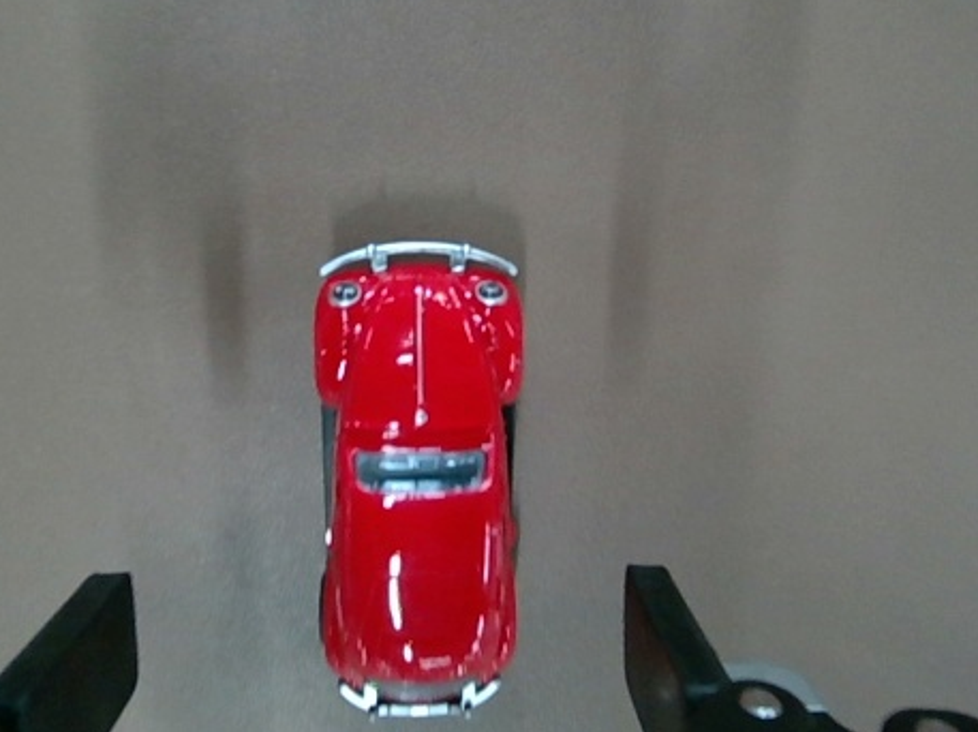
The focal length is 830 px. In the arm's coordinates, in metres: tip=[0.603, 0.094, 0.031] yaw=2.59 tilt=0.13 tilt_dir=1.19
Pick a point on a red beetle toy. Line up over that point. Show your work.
Red beetle toy: pixel (416, 486)
Spot straight below the gripper: (385, 576)
Offset right in the picture ≈ 0.006 m
Offset up in the picture ≈ 0.018 m
Picture right, in the arm's axes = (cos(yaw), sin(yaw)) = (cos(2.59), sin(2.59)) = (-0.852, 0.524)
Picture up, in the arm's axes = (-sin(yaw), cos(yaw)) = (-0.524, -0.852)
Move = offset right · picture right + offset up · picture up = 0.006 · (-0.852, 0.524) + 0.018 · (-0.524, -0.852) = (-0.015, -0.012) m
Target = tip + move = (0.603, 0.094) + (-0.015, -0.012) = (0.588, 0.082) m
Length of the move = √((-0.015)² + (-0.012)²) = 0.019 m
Lined up before moving (within 0.02 m)? 0.019 < 0.02, so yes
